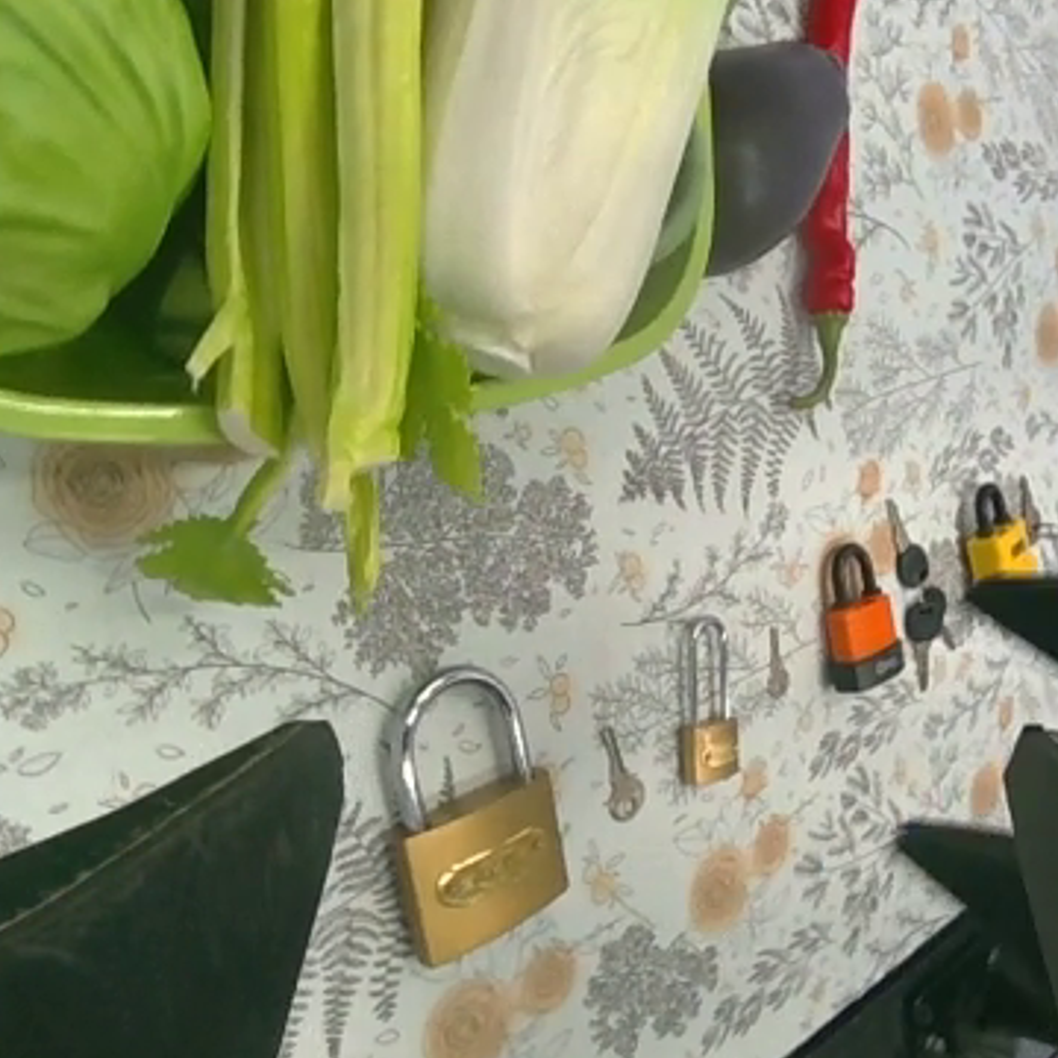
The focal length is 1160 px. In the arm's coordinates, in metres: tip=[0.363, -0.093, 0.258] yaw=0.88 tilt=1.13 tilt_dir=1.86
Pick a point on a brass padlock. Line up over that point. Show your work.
Brass padlock: at (477, 859)
Going straight down, the gripper lands at: (1, 661)
Gap right in the picture ≈ 0.149 m
Gap up in the picture ≈ -0.078 m
Picture right, in the arm's axes = (cos(yaw), sin(yaw)) = (cos(0.88), sin(0.88)) = (0.637, 0.771)
Picture up, in the arm's axes = (-sin(yaw), cos(yaw)) = (-0.771, 0.637)
Move = gap right × picture right + gap up × picture up = 0.149 × (0.637, 0.771) + (-0.078) × (-0.771, 0.637) = (0.155, 0.065) m
Goal = tip + move = (0.363, -0.093) + (0.155, 0.065) = (0.518, -0.028) m
Distance to move = √(0.155² + 0.065²) = 0.168 m
Lined up to begin with (within 0.02 m)? 0.168 ≥ 0.02, so no
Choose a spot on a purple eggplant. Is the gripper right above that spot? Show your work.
Purple eggplant: at (777, 95)
Going straight down, the gripper lands at: (1, 661)
Gap right in the picture ≈ 0.239 m
Gap up in the picture ≈ 0.203 m
Picture right, in the arm's axes = (cos(yaw), sin(yaw)) = (cos(0.88), sin(0.88)) = (0.637, 0.771)
Picture up, in the arm's axes = (-sin(yaw), cos(yaw)) = (-0.771, 0.637)
Move = gap right × picture right + gap up × picture up = 0.239 × (0.637, 0.771) + 0.203 × (-0.771, 0.637) = (-0.004, 0.314) m
Goal = tip + move = (0.363, -0.093) + (-0.004, 0.314) = (0.359, 0.221) m
Distance to move = √((-0.004)² + 0.314²) = 0.314 m
Lined up (within 0.02 m)? 0.314 ≥ 0.02, so no
